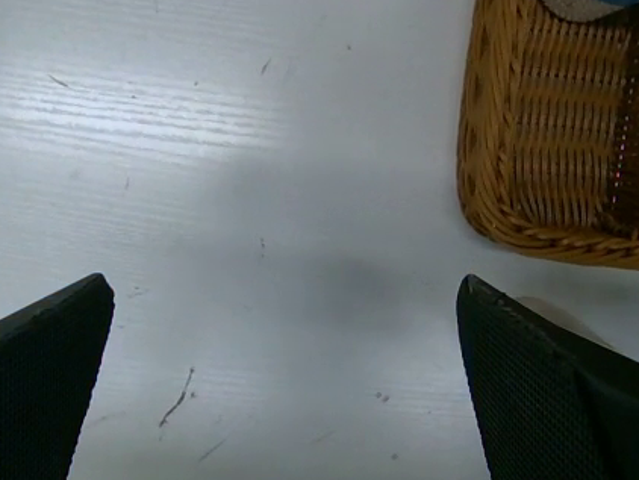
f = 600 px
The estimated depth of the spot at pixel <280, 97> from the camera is 34.0 cm.
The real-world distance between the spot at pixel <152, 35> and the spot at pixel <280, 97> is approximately 8.0 cm.
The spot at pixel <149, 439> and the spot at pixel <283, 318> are 10.8 cm apart.
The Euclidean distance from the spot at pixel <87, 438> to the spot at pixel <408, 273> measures 21.4 cm.
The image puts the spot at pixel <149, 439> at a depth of 35.6 cm.
